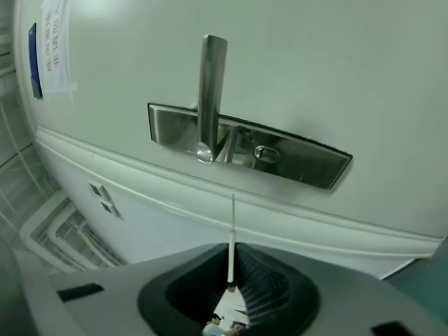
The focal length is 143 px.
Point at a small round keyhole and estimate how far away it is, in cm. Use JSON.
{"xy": [260, 153], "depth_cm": 19.7}
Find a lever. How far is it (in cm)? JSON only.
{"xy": [210, 94], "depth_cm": 11.7}
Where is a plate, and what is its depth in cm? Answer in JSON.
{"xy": [294, 155], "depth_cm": 18.8}
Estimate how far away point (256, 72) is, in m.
0.145
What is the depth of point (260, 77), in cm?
14.8
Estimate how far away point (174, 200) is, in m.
0.297
